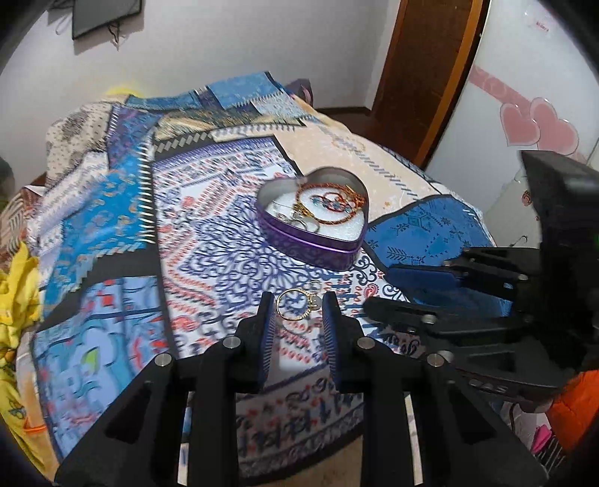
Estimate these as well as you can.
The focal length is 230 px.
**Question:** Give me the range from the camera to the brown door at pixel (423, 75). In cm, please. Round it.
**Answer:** Close to 127 cm.

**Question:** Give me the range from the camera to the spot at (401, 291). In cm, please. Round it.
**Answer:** Close to 17 cm.

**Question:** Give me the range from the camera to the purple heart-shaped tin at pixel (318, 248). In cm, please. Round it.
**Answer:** Close to 17 cm.

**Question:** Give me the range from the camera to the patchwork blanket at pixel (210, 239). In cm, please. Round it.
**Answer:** Close to 19 cm.

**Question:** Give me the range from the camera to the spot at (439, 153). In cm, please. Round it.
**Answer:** Close to 102 cm.

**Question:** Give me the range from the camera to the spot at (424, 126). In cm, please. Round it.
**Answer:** Close to 150 cm.

